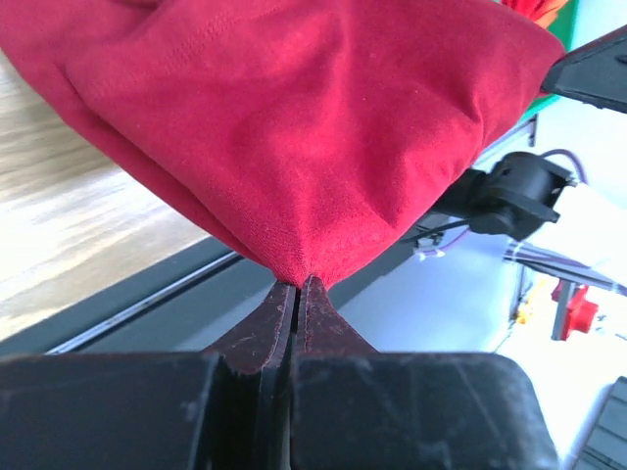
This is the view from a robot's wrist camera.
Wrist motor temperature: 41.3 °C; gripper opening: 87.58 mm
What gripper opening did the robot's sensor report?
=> The reported gripper opening is 87.58 mm.
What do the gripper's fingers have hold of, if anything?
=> A piece of red fabric
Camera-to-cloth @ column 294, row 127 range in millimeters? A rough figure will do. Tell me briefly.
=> About 172 millimeters from the camera.
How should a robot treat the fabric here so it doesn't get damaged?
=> Grip it gently but firmly near an edge and move it slowly so it doesn't snag or stretch.
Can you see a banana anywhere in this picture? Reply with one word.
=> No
